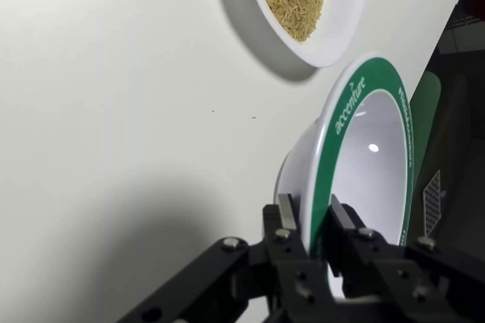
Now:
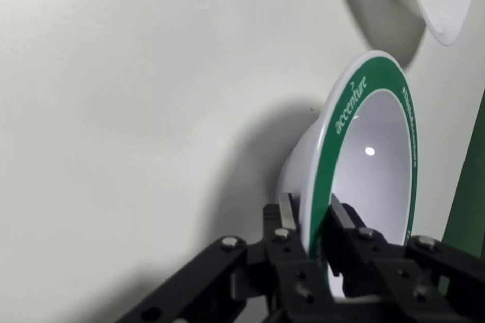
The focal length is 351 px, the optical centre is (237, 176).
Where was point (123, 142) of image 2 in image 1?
[84, 128]
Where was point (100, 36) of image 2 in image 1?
[72, 77]
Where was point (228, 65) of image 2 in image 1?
[147, 86]
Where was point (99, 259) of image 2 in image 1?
[71, 184]
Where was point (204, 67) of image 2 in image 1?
[131, 89]
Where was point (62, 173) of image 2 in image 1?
[53, 141]
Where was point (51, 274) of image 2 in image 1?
[47, 187]
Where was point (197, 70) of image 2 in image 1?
[127, 90]
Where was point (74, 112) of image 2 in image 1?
[59, 113]
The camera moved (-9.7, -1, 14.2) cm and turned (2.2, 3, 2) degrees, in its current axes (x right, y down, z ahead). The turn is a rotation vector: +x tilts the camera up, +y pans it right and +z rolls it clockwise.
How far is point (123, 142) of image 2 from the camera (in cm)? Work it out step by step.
Same point in image 1: (84, 128)
Lens distortion: small
Without the rotation = (84, 128) rotated by (-2.2, -3, -2) degrees = (61, 146)
Disparity in x = 61 − 123 = -62 px
Pixels from centre = 61 − 237 = -176 px
Depth = (focal length × move right − pixels from centre × move ahead) / disparity = (351 × (-9.7) − (-176) × 14.2) / (-62) = (-3404.7 − (-2499.2)) / (-62) = -905.5 / (-62) = 14.6 cm
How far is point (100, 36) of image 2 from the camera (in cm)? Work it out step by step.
Same point in image 1: (72, 77)
Lens distortion: small
Without the rotation = (72, 77) rotated by (-2.2, -3, -2) degrees = (48, 95)
Disparity in y = 95 − 36 = 59 px
Pixels from centre = 95 − 176 = -81 px
Depth = (focal length × move down − pixels from centre × move ahead) / disparity = (351 × (-1) − (-81) × 14.2) / 59 = (-351 − (-1150.2)) / 59 = 799.2 / 59 = 13.5 cm
